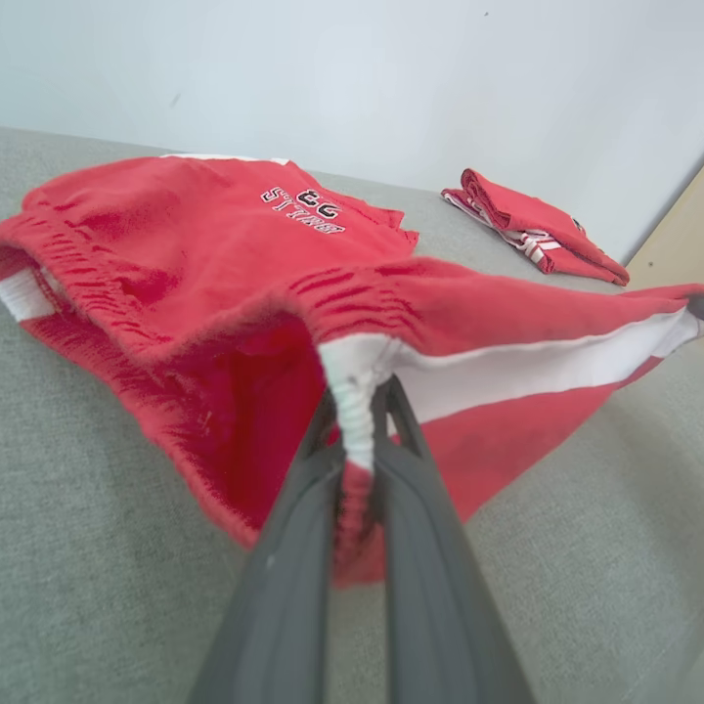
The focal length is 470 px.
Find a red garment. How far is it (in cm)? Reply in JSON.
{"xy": [533, 226], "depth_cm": 49.0}
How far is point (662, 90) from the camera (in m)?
0.913
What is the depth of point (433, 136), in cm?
74.1
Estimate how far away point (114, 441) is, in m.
0.168
